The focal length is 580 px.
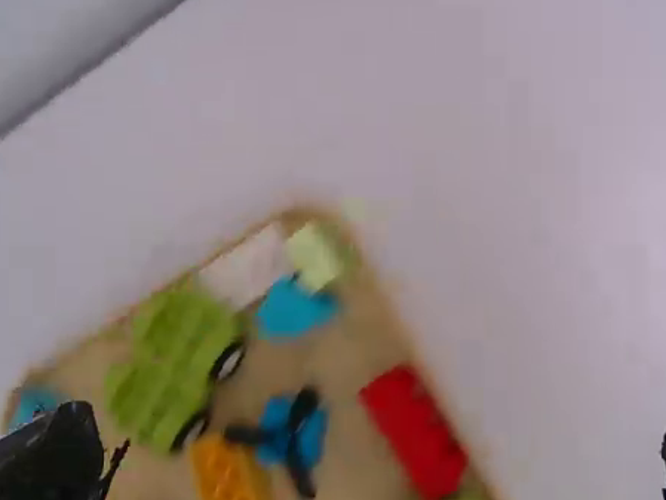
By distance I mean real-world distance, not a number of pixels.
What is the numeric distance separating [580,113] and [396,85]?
0.102 m

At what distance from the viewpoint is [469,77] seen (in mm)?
313

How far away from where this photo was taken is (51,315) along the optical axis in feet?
1.313

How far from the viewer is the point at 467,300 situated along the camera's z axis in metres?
0.311

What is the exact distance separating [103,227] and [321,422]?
7.52 inches

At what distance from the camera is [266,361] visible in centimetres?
34.5

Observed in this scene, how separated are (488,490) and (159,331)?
0.658 ft

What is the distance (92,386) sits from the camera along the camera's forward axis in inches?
15.06

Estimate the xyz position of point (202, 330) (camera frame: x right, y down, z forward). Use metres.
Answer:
(-0.071, 0.044, 0.328)

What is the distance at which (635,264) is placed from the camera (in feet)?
0.930

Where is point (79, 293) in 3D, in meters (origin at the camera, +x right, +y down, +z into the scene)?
(-0.166, 0.028, 0.393)

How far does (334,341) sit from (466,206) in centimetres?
10.6

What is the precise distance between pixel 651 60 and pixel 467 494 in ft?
0.803

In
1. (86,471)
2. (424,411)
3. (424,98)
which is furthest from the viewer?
(424,98)

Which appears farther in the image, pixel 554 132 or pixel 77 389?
pixel 77 389

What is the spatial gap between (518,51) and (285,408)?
0.237 metres

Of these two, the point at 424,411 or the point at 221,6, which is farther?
the point at 221,6

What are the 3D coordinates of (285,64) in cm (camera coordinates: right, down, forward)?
(-2.8, -11.2, 34.9)

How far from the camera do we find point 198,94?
0.368 meters

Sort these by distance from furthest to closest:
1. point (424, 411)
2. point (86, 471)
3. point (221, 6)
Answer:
1. point (221, 6)
2. point (424, 411)
3. point (86, 471)

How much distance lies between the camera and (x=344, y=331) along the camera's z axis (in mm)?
330

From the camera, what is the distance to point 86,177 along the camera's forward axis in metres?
0.394
